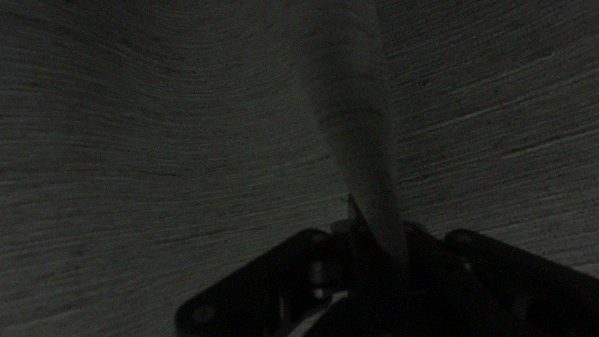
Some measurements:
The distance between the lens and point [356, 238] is 12.1 cm.
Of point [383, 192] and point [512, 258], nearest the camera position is point [512, 258].
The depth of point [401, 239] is 11.9 cm.
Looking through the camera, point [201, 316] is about 8.6 cm away.
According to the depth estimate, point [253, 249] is 24.3 cm from the camera.
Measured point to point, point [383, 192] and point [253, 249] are 13.7 cm apart.
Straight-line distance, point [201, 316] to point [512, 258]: 9.4 cm.
